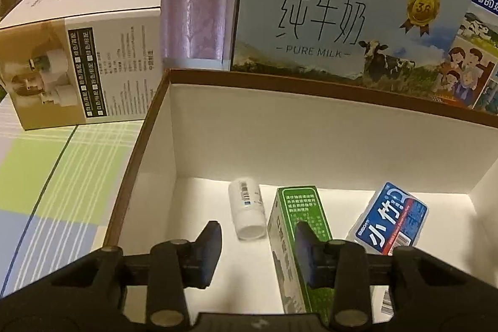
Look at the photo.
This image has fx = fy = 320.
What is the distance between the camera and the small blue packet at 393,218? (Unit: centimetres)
24.7 centimetres.
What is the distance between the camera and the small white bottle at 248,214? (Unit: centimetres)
24.4 centimetres.
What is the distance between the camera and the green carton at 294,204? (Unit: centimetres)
21.6 centimetres.
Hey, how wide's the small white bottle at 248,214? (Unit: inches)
1.0 inches.
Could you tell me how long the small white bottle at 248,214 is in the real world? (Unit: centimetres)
5.2 centimetres.
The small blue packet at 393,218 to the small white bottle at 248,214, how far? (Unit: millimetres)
123 millimetres.
